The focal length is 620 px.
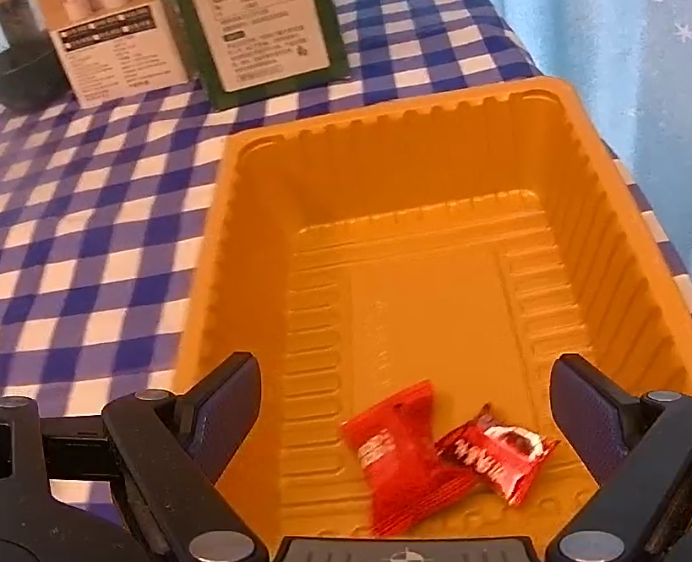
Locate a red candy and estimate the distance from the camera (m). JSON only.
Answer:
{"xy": [497, 454], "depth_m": 0.259}

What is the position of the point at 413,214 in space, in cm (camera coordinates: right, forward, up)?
(4.3, 39.6, 4.2)

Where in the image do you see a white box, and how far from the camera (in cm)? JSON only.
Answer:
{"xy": [112, 27], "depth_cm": 56.0}

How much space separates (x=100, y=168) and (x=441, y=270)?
0.327m

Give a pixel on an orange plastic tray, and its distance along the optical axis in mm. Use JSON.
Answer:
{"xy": [239, 238], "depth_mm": 340}

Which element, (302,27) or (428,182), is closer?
(428,182)

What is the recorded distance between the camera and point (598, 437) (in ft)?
0.327

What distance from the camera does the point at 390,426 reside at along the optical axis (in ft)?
0.888

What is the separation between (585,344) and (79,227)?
376 mm

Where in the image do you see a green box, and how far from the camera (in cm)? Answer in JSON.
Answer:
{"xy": [256, 10], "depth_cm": 47.7}

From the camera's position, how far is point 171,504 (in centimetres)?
6.9

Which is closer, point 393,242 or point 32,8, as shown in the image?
point 393,242

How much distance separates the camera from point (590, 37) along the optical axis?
76.2 centimetres

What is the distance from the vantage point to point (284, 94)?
534mm

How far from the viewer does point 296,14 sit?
1.588 feet

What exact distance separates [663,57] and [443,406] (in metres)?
0.687

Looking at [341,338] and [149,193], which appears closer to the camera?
[341,338]

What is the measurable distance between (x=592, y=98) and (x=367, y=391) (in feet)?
2.261

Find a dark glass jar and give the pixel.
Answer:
(7, 44)

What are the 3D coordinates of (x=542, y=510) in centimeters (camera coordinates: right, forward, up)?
(8.1, 25.0, -10.0)

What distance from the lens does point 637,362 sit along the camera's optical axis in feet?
0.821

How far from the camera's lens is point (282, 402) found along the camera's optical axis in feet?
1.055
